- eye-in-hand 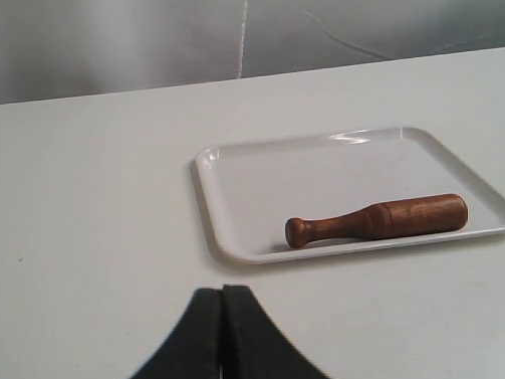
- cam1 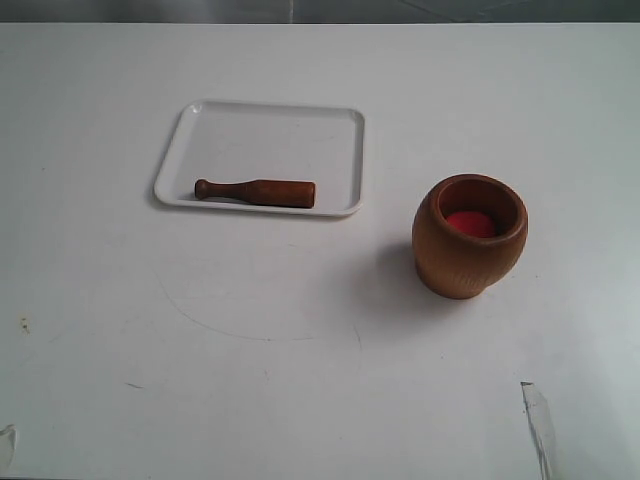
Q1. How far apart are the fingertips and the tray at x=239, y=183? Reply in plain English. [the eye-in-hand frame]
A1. Measured at the fingertips, my distance to the tray at x=239, y=183 is 35.9 centimetres.

